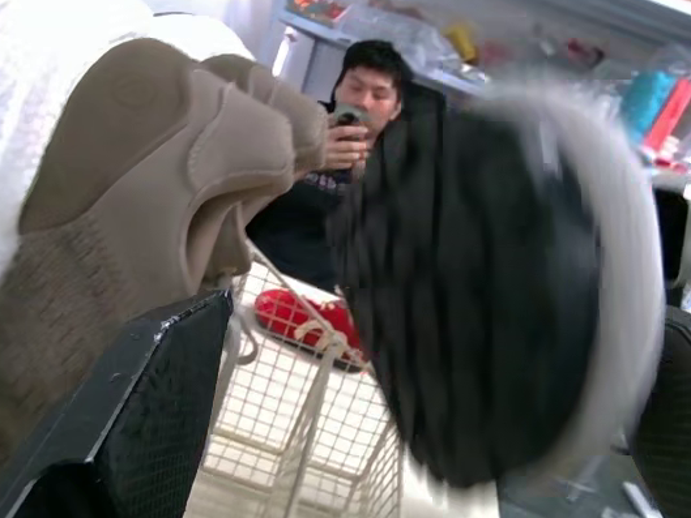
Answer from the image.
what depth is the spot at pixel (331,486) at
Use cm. 39.9 cm, roughly.
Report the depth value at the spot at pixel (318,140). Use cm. I'd say 23.8 cm.
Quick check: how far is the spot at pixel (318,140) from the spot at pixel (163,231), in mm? Around 101 mm.
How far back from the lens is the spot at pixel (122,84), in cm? 16.6 cm from the camera.
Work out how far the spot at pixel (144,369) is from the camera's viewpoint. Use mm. Roughly 67 mm from the viewpoint.
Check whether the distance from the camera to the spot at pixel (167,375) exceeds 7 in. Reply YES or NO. NO
